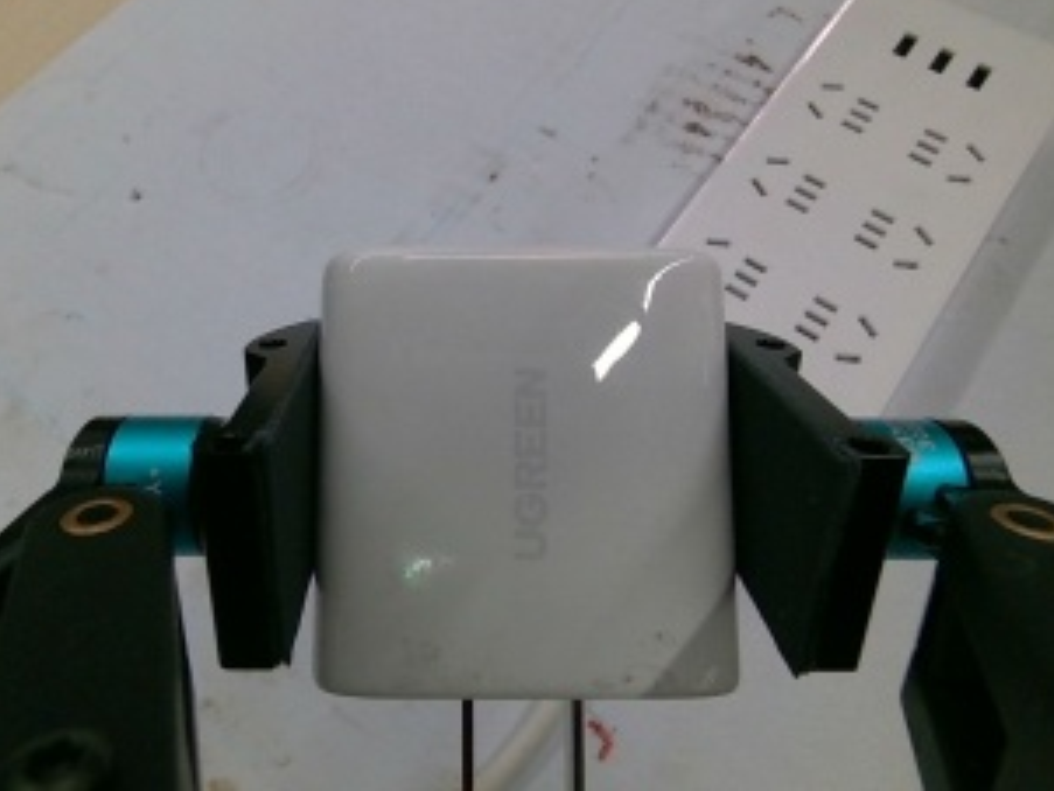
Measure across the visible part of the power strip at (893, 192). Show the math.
Actual size: about 8.4 cm
Opposite edges: (764, 113), (979, 245)
Size in pixels = sqrt((979 - 764)^2 + (245 - 113)^2) = 252 px
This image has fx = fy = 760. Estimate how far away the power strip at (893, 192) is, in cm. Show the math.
Depth = focal length * actual size / size in pixels = 760 * 8.4 / 252 = 25.3 cm
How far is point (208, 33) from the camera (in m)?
0.353
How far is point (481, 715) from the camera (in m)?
0.227
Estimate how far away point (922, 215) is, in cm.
25.5
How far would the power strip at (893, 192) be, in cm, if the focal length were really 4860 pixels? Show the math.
Depth = focal length * actual size / size in pixels = 4860 * 8.4 / 252 = 162.0 cm
